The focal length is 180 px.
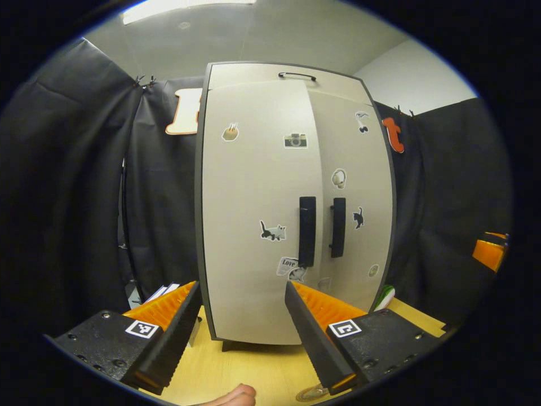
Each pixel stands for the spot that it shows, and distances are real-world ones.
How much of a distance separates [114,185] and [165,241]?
35.9 cm

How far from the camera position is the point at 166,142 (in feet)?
2.140

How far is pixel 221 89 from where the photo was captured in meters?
0.360

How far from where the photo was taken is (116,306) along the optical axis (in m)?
0.436

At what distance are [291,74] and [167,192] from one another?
0.694 metres

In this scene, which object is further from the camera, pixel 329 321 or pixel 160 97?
pixel 160 97

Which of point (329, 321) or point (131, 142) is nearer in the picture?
point (329, 321)

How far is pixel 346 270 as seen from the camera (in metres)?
0.400

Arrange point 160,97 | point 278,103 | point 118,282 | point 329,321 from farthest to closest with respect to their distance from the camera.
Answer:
point 160,97 → point 118,282 → point 278,103 → point 329,321

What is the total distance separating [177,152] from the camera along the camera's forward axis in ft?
2.191

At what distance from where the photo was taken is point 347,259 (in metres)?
0.399

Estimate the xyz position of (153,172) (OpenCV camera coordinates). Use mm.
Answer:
(-497, -155, 647)

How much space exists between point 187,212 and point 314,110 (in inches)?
25.03

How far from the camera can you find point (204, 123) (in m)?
0.361

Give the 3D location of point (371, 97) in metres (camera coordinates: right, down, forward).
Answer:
(0.334, -0.369, 0.404)

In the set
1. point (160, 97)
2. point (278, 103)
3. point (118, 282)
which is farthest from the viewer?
point (160, 97)

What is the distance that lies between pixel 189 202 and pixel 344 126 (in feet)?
2.133

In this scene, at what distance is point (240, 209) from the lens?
1.172 feet

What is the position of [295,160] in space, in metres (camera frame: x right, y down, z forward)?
(0.052, -0.097, 0.358)

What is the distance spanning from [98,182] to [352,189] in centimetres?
83.0

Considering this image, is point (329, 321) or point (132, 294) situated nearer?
point (329, 321)

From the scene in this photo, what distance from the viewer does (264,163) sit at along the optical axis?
35.8 cm

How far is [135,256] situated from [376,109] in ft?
3.668
